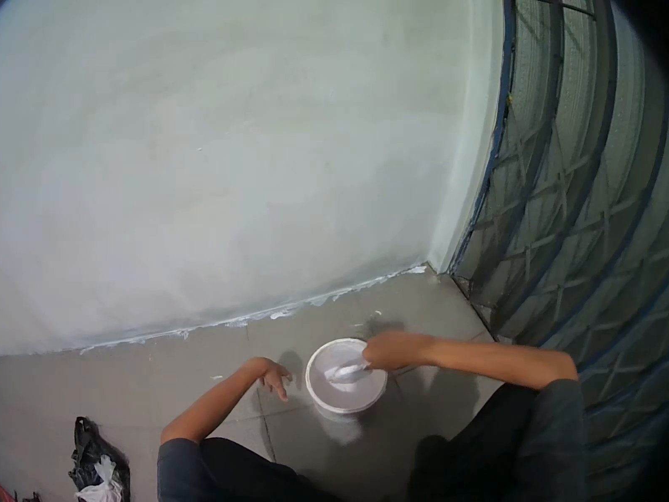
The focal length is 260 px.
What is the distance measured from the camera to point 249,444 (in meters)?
0.521

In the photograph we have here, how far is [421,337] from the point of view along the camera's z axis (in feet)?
1.170

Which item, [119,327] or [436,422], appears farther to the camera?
[119,327]

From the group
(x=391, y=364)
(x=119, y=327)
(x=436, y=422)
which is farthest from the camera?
(x=119, y=327)

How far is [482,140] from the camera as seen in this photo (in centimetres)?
60.0

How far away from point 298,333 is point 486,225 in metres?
0.736

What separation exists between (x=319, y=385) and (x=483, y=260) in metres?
0.719

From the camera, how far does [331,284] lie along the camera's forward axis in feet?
2.962

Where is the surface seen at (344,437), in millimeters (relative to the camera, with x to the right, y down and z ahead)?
(37, 490, 548)

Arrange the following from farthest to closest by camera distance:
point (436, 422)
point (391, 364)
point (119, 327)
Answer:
point (119, 327) > point (436, 422) > point (391, 364)

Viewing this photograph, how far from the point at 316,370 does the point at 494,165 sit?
0.807 m

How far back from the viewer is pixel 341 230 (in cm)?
75.6

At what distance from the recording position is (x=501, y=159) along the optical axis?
0.632 m

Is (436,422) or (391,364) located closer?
(391,364)

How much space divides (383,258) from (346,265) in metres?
0.143

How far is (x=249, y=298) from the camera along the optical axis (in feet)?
2.647

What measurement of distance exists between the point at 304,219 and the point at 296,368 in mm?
433

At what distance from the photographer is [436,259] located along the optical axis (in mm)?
966

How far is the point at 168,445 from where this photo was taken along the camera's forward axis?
22.0 cm

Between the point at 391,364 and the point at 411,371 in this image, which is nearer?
the point at 391,364

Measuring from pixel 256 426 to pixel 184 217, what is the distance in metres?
0.590

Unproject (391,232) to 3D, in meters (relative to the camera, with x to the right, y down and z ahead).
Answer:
(0.187, -0.060, 0.828)

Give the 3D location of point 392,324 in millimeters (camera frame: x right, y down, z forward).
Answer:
(202, 250, 841)
